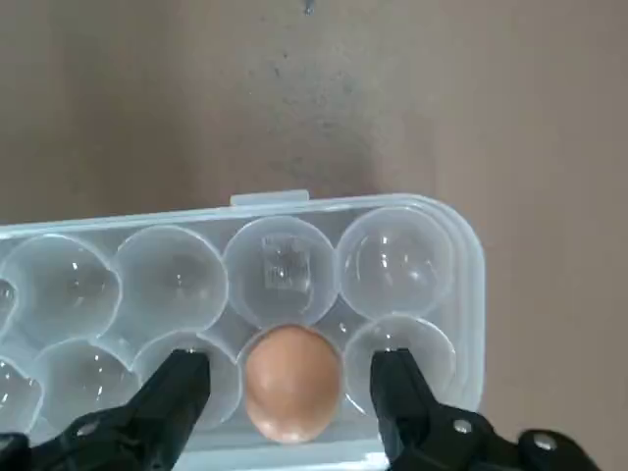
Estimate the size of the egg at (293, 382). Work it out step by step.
True span ≈ 4.5 cm
Endpoints: (293, 326), (293, 443)
Span in the image = 443 − 326 = 117 px
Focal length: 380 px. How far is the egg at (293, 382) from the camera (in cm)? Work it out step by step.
Depth = focal length × true span ÷ span in the image = 380 × 4.5 ÷ 117 = 14.6 cm
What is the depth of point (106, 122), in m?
0.176
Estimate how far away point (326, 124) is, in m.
0.175
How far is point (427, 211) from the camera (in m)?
0.148
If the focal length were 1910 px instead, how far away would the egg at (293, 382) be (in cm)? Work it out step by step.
Depth = focal length × true span ÷ span in the image = 1910 × 4.5 ÷ 117 = 73.5 cm
